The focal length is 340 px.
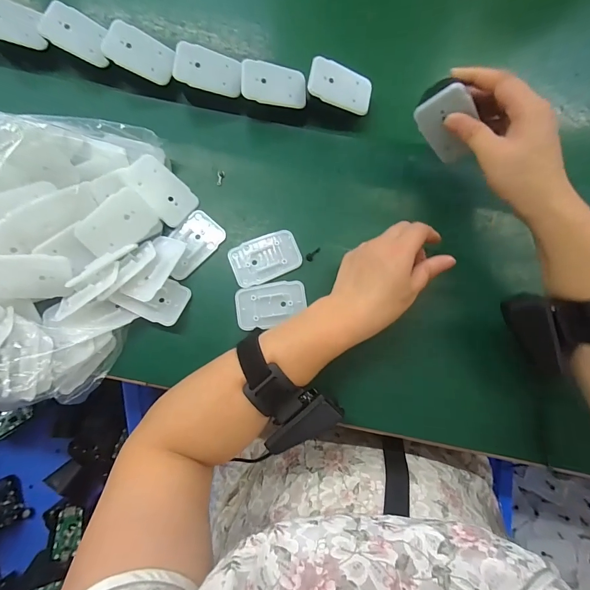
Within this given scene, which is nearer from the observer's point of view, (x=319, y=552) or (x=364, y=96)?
(x=319, y=552)

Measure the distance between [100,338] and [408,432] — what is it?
1.173 ft

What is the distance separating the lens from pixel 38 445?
1.726 ft

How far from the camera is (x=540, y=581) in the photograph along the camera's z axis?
0.200 metres

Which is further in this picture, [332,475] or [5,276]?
[332,475]

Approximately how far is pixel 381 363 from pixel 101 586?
1.134 ft

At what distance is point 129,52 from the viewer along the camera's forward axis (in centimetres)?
34.4

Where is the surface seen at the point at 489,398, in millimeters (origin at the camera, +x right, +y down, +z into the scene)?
(215, 115, 375)

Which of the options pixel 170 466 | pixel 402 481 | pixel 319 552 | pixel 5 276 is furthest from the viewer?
pixel 402 481

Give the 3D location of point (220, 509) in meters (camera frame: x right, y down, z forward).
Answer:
(-0.092, 0.266, 0.420)

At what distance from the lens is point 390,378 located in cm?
43.8

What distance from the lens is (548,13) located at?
1.948 feet

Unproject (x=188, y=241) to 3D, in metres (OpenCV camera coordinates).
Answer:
(-0.109, -0.055, 0.347)

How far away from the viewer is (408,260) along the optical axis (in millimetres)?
284

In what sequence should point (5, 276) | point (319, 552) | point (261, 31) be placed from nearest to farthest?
point (319, 552) → point (5, 276) → point (261, 31)

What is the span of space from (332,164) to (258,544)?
33.9cm

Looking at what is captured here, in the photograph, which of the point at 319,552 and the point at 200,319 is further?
the point at 200,319

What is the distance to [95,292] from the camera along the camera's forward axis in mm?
306

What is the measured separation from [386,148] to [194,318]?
0.885 feet

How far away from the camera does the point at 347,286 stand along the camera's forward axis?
0.289 meters

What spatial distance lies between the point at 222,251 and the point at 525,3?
707 millimetres

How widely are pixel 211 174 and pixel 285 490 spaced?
13.61 inches

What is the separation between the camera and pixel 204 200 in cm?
35.3
